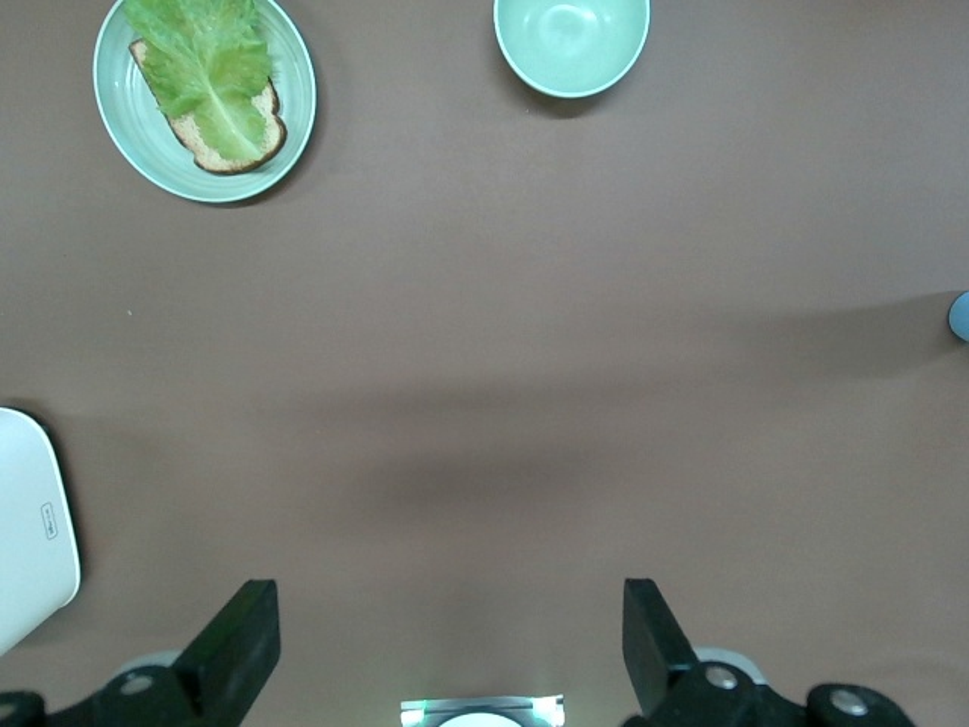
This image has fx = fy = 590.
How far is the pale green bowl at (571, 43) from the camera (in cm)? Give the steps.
Physical size ≈ 12.4 cm
Opposite edges: (500, 49), (642, 49)
Size in pixels = 642 - 500 = 142 px
Distance = focal length × physical size / size in pixels = 590 × 12.4 / 142 = 51.5 cm
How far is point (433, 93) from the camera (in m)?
0.559
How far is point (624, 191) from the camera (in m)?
0.583
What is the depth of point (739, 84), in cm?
56.4
